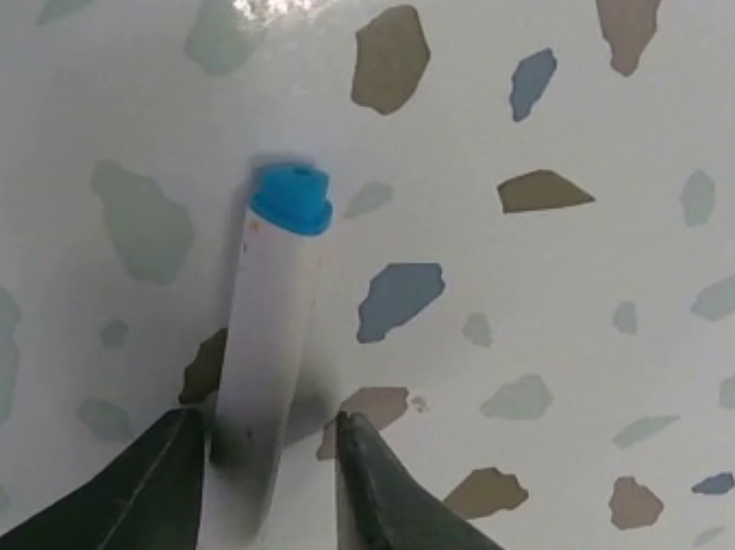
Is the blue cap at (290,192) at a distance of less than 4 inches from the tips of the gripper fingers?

yes

